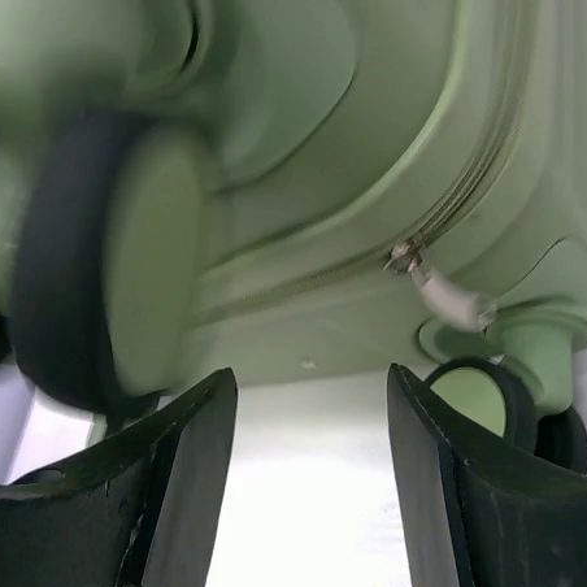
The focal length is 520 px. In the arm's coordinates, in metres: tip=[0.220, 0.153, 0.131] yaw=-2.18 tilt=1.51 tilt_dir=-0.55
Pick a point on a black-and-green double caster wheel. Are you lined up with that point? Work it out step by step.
Black-and-green double caster wheel: pixel (486, 392)
Where the gripper would land, going straight down: (500, 471)
Gap right in the picture: about 0.024 m (as if seen from straight overhead; perspective puts the point's pixel left of the landing spot)
Gap up in the picture: about 0.012 m
Picture right, in the arm's axes = (cos(yaw), sin(yaw)) = (cos(-2.18), sin(-2.18)) = (-0.572, -0.820)
Picture up, in the arm's axes = (-sin(yaw), cos(yaw)) = (0.820, -0.572)
Move = gap right * picture right + gap up * picture up = 0.024 * (-0.572, -0.820) + 0.012 * (0.820, -0.572) = (-0.004, -0.027) m
New position = tip + move = (0.220, 0.153) + (-0.004, -0.027) = (0.216, 0.126) m
Distance to move = sqrt((-0.004)^2 + (-0.027)^2) = 0.027 m
Lined up (within 0.02 m)? 0.027 >= 0.02, so no
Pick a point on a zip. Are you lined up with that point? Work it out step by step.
Zip: pixel (434, 224)
Where the gripper would land, going straight down: (500, 471)
Gap right in the picture: about 0.040 m (as if seen from straight overhead; perspective puts the point's pixel left of the landing spot)
Gap up in the picture: about 0.045 m
Picture right, in the arm's axes = (cos(yaw), sin(yaw)) = (cos(-2.18), sin(-2.18)) = (-0.572, -0.820)
Picture up, in the arm's axes = (-sin(yaw), cos(yaw)) = (0.820, -0.572)
Move = gap right * picture right + gap up * picture up = 0.040 * (-0.572, -0.820) + 0.045 * (0.820, -0.572) = (0.014, -0.059) m
New position = tip + move = (0.220, 0.153) + (0.014, -0.059) = (0.234, 0.094) m
Distance to move = sqrt(0.014^2 + (-0.059)^2) = 0.061 m
Lined up (within 0.02 m)? 0.061 >= 0.02, so no
